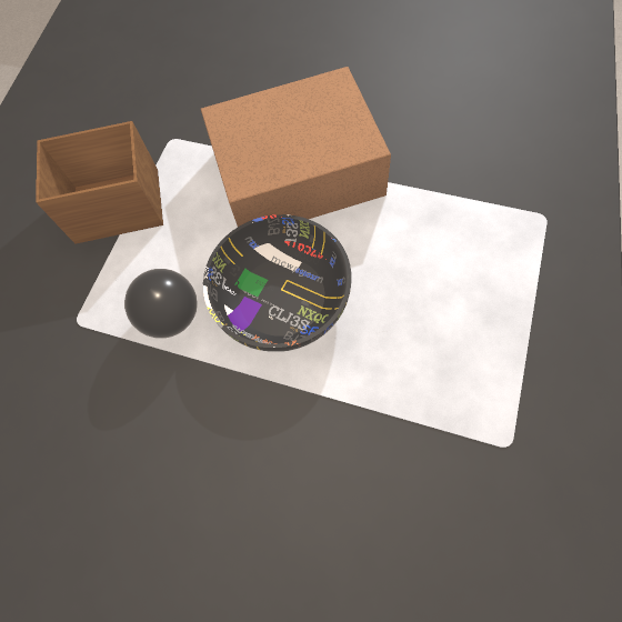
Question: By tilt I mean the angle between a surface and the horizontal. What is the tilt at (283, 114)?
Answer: 0 degrees.

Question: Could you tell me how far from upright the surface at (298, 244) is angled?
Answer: 42 degrees.

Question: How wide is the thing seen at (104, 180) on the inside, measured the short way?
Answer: 7.3 cm.

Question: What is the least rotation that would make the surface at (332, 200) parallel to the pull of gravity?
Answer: 0 degrees.

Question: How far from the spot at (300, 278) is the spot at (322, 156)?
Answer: 12.2 cm.

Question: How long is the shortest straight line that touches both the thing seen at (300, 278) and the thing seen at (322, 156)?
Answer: 1.1 cm.

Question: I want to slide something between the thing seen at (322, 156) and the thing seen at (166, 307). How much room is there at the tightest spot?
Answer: 7.7 cm.

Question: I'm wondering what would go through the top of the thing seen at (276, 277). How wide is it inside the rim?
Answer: 13.2 cm.

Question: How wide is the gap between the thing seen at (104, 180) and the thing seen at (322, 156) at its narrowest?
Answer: 7.0 cm.

